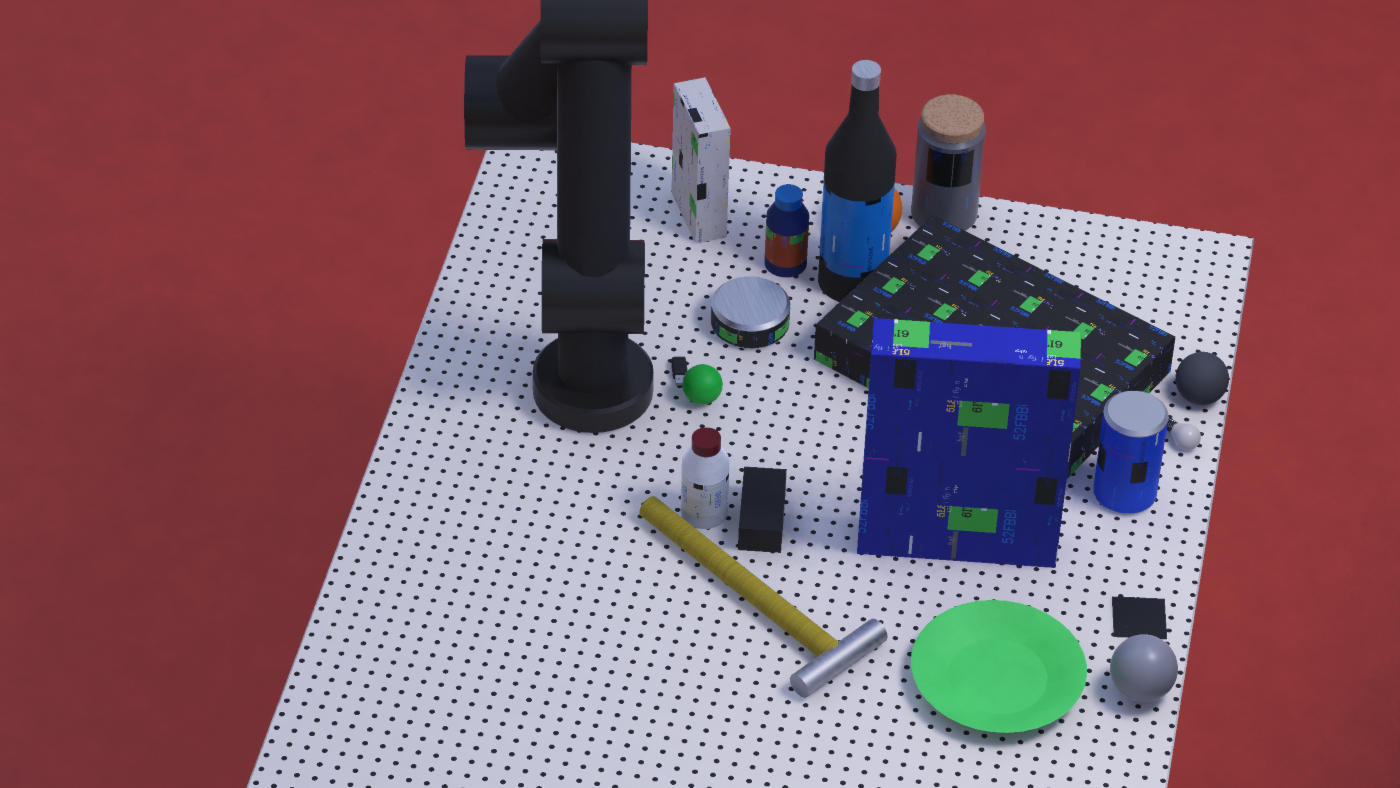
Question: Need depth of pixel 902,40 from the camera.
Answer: 5.60 m.

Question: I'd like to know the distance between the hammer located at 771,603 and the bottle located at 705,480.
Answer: 0.15 m.

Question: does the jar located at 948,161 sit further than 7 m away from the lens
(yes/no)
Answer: No.

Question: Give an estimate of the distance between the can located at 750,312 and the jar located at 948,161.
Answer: 0.28 m.

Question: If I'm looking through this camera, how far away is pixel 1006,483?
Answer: 3.89 m.

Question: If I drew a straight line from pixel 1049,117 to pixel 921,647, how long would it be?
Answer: 1.76 m.

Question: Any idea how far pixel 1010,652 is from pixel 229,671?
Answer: 1.22 m.

